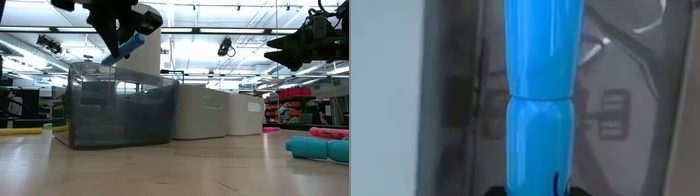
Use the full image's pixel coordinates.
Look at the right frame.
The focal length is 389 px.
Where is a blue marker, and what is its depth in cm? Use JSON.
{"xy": [542, 127], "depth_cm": 8.7}
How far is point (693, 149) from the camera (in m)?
0.23
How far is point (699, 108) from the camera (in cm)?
22.5
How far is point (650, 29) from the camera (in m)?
0.22
